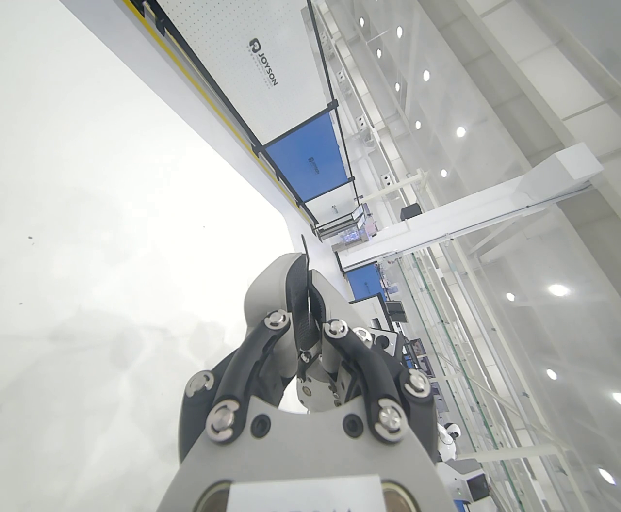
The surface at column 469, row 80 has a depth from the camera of 3.08 metres.
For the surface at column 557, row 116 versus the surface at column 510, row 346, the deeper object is the surface at column 510, row 346.
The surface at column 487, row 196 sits 2.87 metres from the camera.
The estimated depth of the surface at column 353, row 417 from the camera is 0.06 metres.
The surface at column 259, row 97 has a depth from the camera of 1.64 metres.
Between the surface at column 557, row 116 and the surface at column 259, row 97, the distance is 3.05 metres.
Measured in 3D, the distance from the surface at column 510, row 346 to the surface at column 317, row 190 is 4.41 metres.
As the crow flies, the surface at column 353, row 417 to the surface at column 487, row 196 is 3.83 metres.
